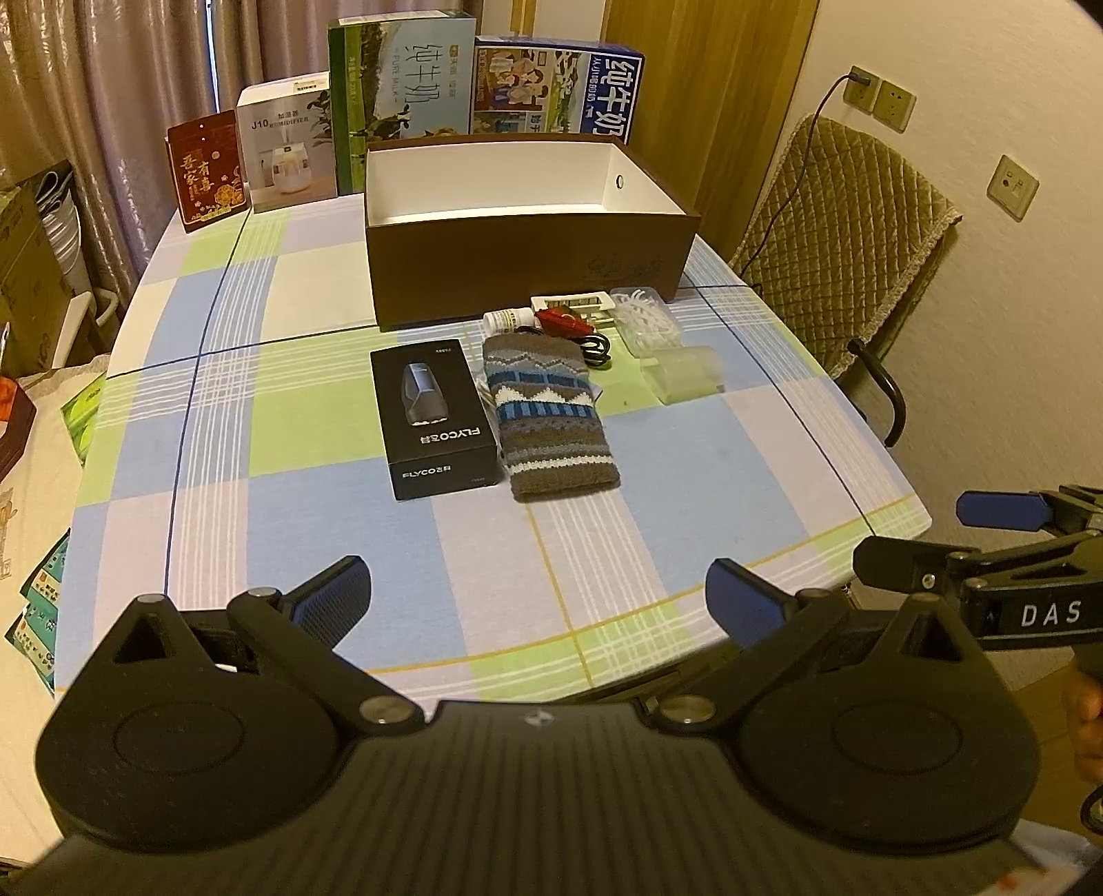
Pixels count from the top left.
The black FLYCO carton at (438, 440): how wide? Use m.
0.077

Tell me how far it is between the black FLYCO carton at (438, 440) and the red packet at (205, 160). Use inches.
23.2

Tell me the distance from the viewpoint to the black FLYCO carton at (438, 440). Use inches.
14.3

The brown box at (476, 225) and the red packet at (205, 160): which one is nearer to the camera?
brown box

